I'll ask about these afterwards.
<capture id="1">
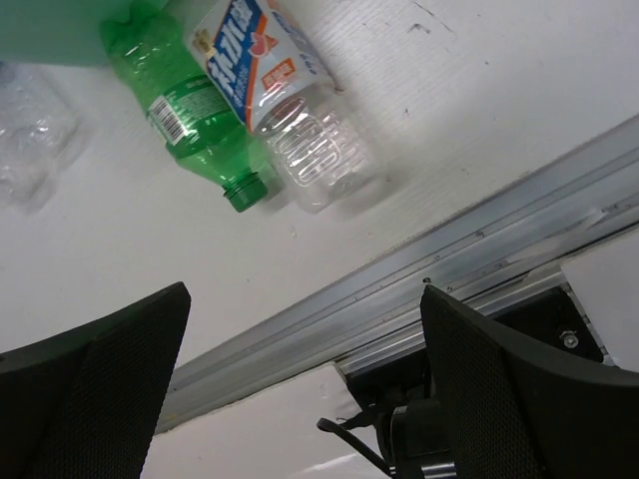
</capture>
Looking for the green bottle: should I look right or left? left
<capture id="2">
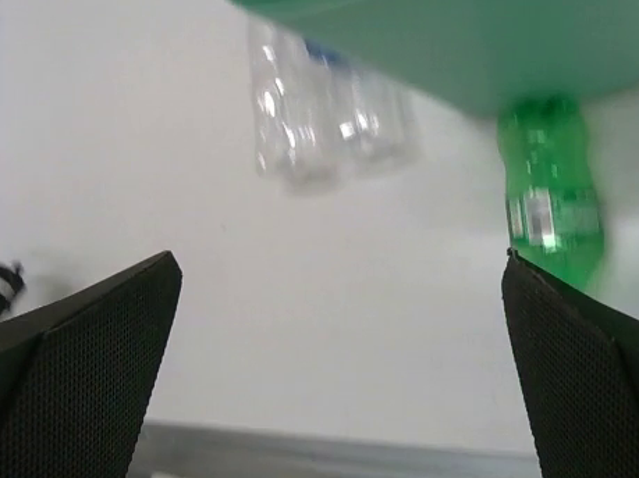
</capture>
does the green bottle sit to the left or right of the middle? right
